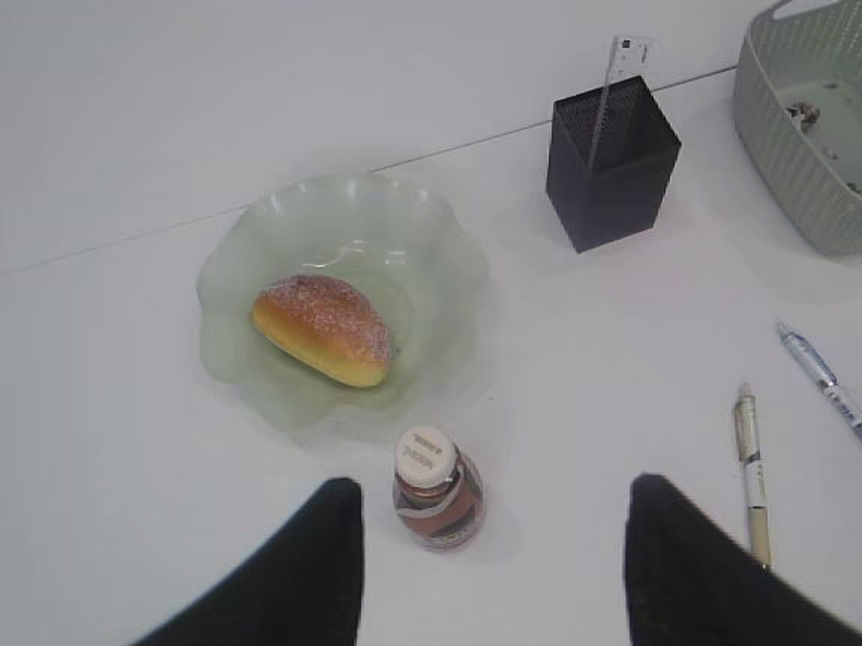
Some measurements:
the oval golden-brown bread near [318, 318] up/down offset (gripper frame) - Down: 10.6 centimetres.
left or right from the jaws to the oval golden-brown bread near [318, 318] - Left.
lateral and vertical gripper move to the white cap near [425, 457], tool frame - Left: 3.3 centimetres and down: 12.3 centimetres.
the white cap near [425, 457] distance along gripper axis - 23.3 centimetres.
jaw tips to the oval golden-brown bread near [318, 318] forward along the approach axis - 39.8 centimetres.
